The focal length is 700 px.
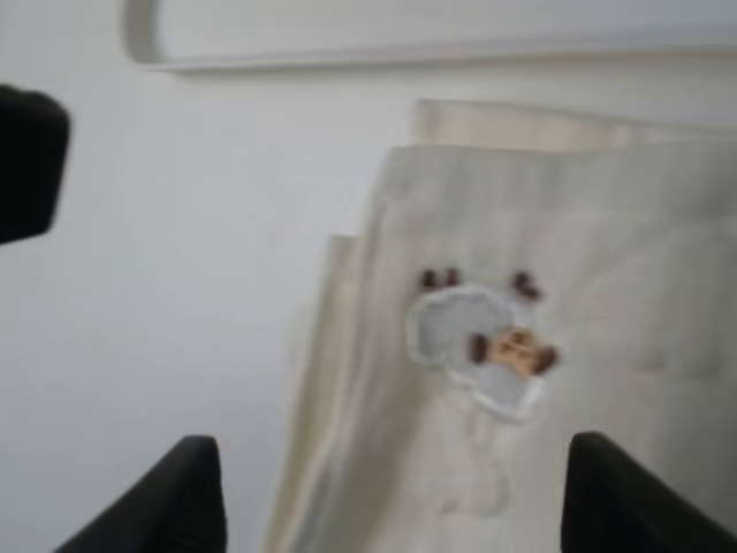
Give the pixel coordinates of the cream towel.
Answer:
(599, 230)

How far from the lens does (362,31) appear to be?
0.24 metres
